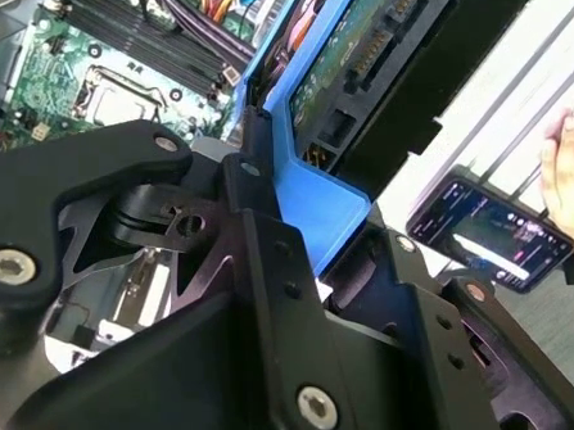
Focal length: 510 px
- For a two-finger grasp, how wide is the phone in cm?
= 8.0
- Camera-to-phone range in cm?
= 49.6
